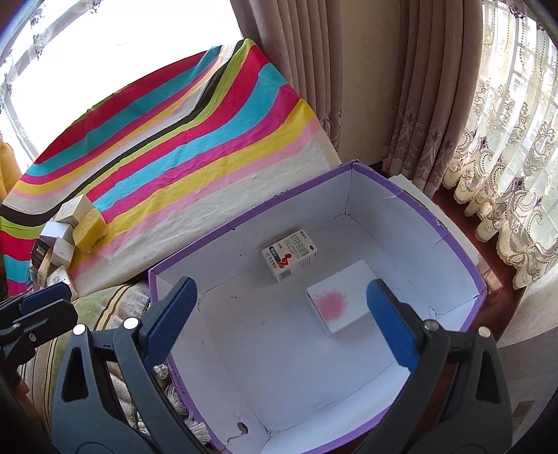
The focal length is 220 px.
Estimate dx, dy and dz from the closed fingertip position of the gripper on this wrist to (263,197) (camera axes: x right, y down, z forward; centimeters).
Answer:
(-2.3, -6.0, 12.5)

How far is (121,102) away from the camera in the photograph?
0.464 m

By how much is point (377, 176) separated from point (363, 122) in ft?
2.122

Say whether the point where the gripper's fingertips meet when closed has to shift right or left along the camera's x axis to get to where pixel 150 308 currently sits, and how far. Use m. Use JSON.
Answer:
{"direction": "left", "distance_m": 0.059}

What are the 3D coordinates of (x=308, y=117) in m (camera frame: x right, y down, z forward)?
(0.040, -0.153, 0.304)

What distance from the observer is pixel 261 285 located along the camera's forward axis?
0.295 meters

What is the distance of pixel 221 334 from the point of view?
257mm

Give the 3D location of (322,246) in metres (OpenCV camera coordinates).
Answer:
(0.061, 0.044, 0.319)

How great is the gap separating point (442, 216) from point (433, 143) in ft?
1.602

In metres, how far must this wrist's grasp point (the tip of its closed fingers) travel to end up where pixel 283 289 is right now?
0.171

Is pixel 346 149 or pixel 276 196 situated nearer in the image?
pixel 276 196

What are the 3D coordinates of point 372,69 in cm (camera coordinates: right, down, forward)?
(31.8, -52.2, 58.0)

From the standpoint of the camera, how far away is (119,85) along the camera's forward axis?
448 mm

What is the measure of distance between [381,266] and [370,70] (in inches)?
26.83

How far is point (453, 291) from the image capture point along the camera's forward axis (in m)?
0.190

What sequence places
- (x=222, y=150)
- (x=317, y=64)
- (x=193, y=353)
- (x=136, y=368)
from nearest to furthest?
(x=136, y=368) → (x=193, y=353) → (x=222, y=150) → (x=317, y=64)

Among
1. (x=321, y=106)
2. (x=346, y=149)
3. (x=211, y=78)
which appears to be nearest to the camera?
(x=211, y=78)

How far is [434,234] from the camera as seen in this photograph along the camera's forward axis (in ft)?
0.666

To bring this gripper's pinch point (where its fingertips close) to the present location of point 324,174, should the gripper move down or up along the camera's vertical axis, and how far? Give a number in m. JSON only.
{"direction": "up", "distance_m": 0.089}

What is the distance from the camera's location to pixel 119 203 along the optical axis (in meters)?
0.291

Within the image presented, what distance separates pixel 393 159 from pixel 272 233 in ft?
2.776

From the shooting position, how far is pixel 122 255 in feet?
0.745

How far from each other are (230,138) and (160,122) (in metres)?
0.298

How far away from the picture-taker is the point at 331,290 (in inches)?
9.71

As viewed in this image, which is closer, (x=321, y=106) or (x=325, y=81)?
(x=325, y=81)

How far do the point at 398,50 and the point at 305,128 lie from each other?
68.7cm
